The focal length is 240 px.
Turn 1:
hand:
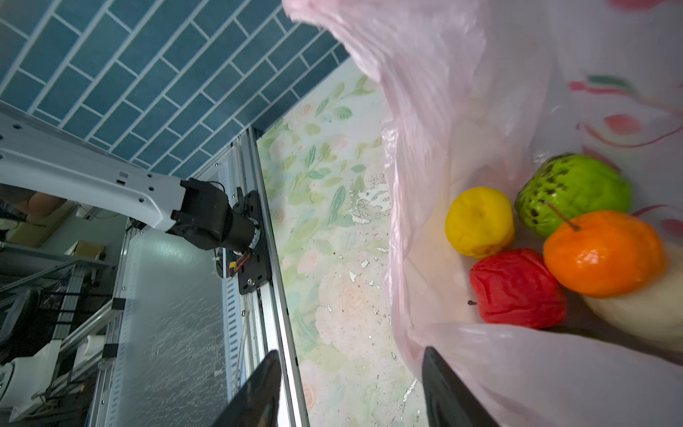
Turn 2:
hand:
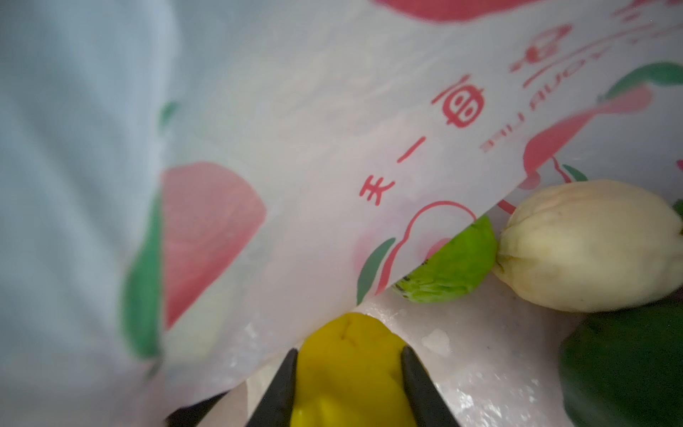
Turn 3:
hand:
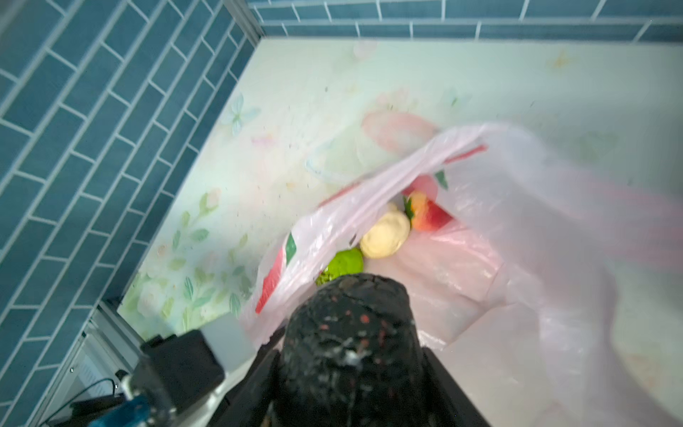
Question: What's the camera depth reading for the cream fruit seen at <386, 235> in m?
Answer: 0.313 meters.

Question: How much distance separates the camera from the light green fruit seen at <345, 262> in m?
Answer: 0.323 meters.

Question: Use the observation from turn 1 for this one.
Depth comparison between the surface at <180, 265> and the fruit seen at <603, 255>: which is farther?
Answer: The surface at <180, 265>.

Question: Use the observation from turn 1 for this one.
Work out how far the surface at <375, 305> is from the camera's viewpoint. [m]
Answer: 0.315 meters.

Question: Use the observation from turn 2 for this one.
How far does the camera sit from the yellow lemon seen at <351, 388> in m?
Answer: 0.076 meters.

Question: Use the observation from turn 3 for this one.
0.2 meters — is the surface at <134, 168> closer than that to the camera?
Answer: No.

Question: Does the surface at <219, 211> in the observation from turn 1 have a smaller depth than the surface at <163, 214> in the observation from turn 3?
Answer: Yes.

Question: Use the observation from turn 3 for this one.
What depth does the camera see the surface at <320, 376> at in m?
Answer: 0.067 meters.

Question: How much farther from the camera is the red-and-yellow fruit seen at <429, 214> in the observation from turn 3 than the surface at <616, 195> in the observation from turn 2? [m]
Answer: 0.196 meters.

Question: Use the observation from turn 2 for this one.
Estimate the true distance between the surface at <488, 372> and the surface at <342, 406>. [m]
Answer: 0.143 meters.

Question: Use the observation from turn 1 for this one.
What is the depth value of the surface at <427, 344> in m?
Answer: 0.183 meters.

